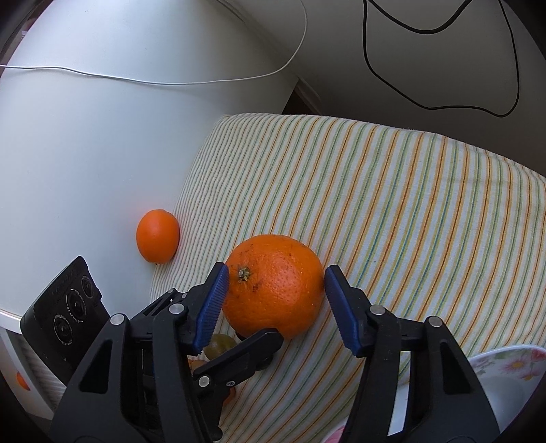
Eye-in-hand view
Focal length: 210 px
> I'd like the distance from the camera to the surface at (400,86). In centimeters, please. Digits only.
24.0
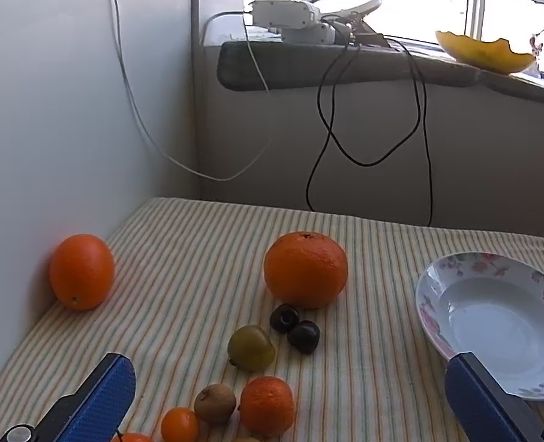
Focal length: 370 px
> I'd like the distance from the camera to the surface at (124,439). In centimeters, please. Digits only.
17.0
